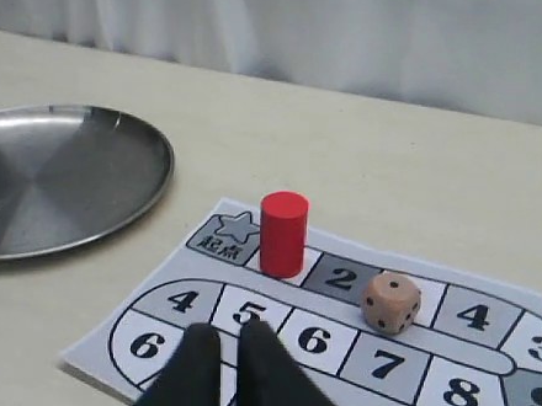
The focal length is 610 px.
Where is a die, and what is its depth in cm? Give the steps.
Location: (392, 295)
Endpoints: (376, 329), (403, 276)
Span in the image = √((403 - 376)² + (329 - 276)²) = 59 px
Physical span ≈ 3.9 cm
Depth = focal length × physical span / span in the image = 610 × 3.9 / 59 = 40.3 cm
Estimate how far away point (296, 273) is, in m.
0.451
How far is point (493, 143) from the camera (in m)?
0.609
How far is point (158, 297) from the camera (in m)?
0.434
